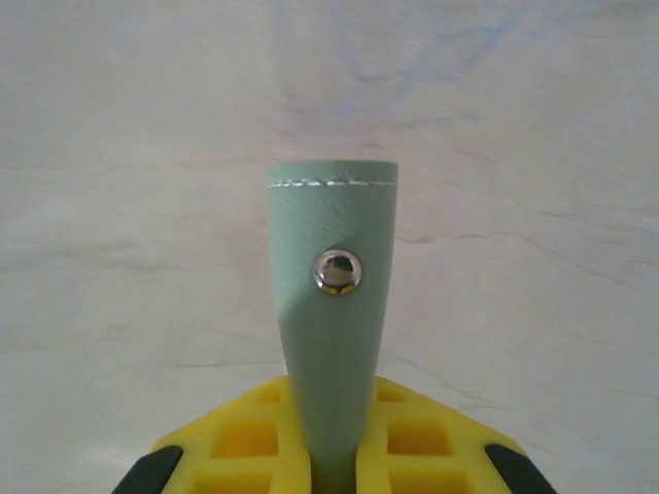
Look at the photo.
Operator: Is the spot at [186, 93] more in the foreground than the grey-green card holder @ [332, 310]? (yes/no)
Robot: no
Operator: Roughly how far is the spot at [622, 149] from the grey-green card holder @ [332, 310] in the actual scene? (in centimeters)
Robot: 22.2 cm
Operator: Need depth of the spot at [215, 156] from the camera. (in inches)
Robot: 8.0 in
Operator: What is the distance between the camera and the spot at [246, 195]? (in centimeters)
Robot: 20.3 cm
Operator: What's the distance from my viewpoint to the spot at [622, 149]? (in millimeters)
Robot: 208 mm
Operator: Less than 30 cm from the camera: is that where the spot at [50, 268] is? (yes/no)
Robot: yes
